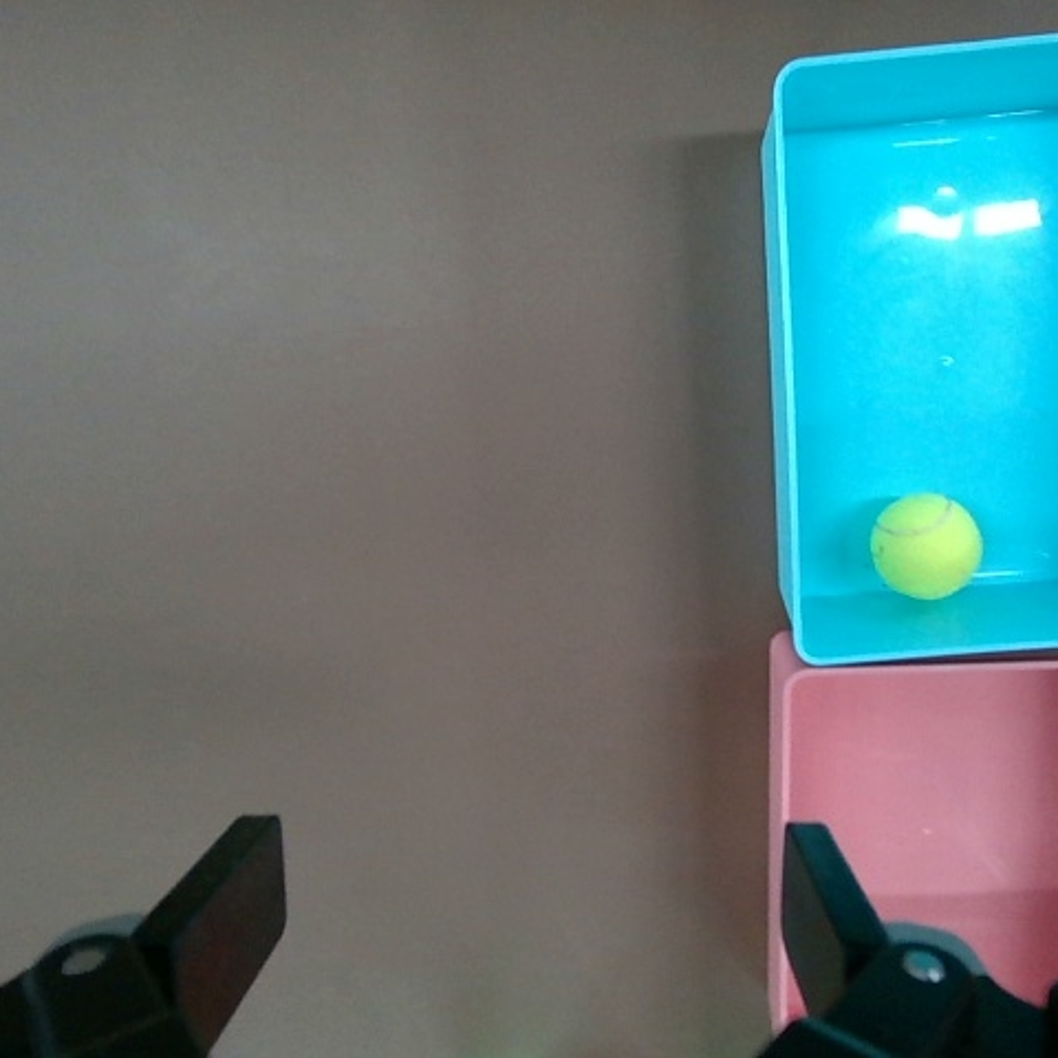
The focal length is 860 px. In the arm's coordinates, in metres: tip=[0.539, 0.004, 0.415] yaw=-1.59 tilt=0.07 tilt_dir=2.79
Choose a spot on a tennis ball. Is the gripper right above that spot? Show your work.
Tennis ball: at (926, 541)
Spot straight below the gripper: (588, 508)
Gap right in the picture ≈ 0.213 m
Gap up in the picture ≈ -0.016 m
Picture right, in the arm's axes = (cos(yaw), sin(yaw)) = (cos(-1.59), sin(-1.59)) = (-0.019, -1.000)
Picture up, in the arm's axes = (-sin(yaw), cos(yaw)) = (1.000, -0.019)
Move = gap right * picture right + gap up * picture up = 0.213 * (-0.019, -1.000) + (-0.016) * (1.000, -0.019) = (-0.020, -0.213) m
Target = tip + move = (0.539, 0.004) + (-0.020, -0.213) = (0.519, -0.209) m
Length of the move = sqrt((-0.020)^2 + (-0.213)^2) = 0.214 m
Lined up (within 0.02 m)? 0.214 >= 0.02, so no
